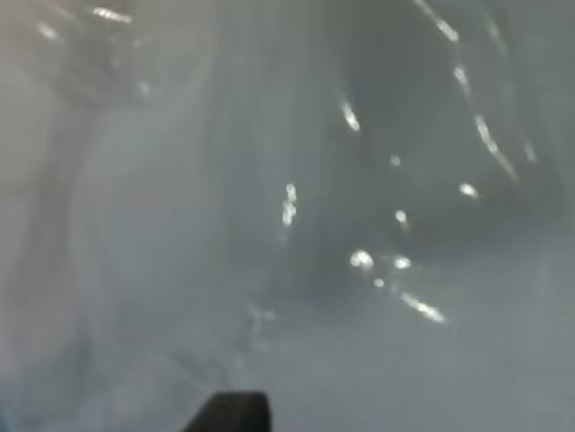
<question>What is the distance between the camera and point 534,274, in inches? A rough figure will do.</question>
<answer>6 inches.</answer>
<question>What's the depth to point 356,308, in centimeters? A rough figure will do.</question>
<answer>16 centimeters.</answer>
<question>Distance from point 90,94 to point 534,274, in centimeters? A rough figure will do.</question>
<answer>7 centimeters.</answer>
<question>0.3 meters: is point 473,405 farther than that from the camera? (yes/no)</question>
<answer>No.</answer>
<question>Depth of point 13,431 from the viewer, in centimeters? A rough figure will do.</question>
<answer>19 centimeters.</answer>
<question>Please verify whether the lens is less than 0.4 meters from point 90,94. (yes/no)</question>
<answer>Yes.</answer>
